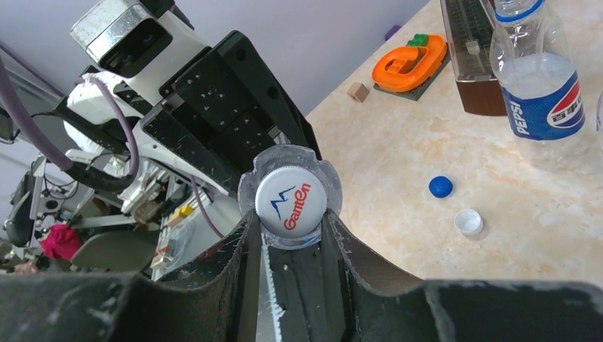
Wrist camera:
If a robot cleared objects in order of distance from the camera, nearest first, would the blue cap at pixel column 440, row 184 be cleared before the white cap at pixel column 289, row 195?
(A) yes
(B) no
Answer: (B) no
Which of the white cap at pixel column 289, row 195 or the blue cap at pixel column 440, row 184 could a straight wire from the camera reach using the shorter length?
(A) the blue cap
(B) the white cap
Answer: (B) the white cap
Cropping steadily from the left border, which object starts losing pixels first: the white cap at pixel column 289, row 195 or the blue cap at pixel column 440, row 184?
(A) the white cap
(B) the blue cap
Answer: (A) the white cap
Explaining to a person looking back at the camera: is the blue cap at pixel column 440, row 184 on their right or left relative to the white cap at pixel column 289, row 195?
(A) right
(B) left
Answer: (B) left
